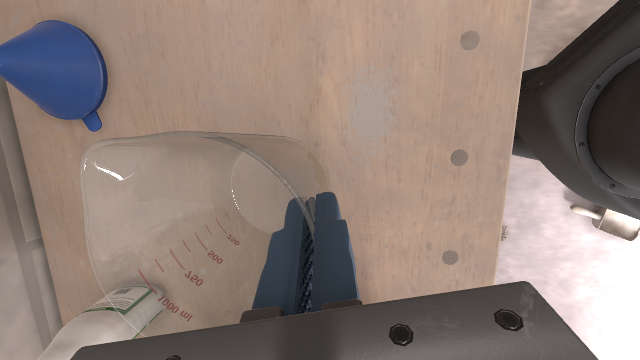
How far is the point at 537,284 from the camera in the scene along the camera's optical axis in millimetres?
1214

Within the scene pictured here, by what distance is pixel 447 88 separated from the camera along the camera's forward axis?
0.968ft

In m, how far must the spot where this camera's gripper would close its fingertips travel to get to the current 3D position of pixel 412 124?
0.201

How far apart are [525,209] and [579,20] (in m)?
0.717

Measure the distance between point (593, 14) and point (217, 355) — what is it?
149.9 centimetres

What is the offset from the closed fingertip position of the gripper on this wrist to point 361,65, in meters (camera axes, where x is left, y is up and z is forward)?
(-0.047, 0.140, 0.147)

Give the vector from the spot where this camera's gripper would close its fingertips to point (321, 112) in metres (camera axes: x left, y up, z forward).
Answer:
(-0.004, 0.093, 0.163)

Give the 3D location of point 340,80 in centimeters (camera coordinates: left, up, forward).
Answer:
(-2.3, 11.0, 30.7)

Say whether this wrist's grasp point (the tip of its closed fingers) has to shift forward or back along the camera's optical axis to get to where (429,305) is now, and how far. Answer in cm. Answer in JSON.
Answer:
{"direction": "back", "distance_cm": 9.3}

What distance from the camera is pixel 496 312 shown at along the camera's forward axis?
0.183ft

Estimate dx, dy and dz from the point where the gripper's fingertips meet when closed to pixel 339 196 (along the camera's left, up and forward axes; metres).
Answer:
(-0.026, -0.003, 0.181)

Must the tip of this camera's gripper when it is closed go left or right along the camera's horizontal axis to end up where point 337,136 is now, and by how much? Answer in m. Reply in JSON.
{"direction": "right", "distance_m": 0.023}

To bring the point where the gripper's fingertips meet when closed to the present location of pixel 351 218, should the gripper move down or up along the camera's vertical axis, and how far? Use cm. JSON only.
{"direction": "down", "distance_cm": 3.0}

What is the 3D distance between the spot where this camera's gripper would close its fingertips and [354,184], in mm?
181

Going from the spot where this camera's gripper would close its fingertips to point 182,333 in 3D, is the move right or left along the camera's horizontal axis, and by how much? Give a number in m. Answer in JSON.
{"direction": "left", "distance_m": 0.031}

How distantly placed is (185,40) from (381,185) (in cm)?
28.1

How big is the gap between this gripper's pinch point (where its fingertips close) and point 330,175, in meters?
0.179

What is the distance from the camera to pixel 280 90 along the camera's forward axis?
1.041ft

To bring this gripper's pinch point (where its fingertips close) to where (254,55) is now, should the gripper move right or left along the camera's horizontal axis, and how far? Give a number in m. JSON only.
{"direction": "left", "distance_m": 0.071}

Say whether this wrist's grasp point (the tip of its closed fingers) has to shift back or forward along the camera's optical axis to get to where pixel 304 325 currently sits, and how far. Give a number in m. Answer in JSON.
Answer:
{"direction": "back", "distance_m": 0.091}
